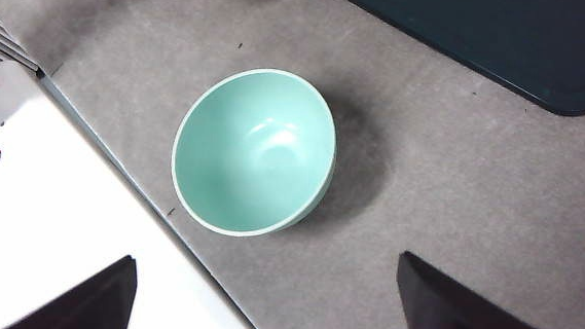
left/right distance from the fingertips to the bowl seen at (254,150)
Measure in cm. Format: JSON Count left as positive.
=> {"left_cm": 1}
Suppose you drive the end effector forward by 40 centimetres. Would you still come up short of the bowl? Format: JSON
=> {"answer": false}
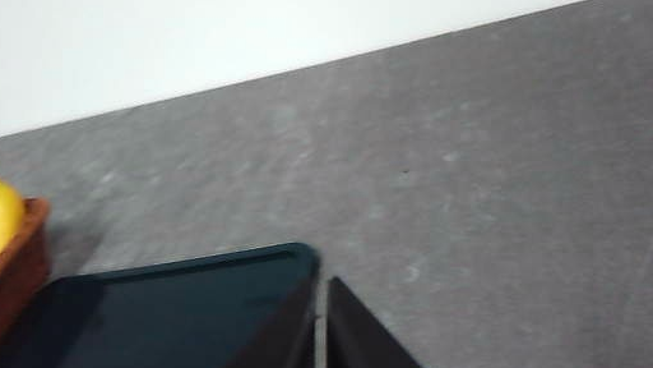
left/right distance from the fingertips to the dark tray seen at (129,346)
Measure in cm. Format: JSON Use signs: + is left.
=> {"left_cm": 14}
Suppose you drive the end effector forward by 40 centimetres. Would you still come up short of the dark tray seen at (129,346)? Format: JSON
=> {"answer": false}
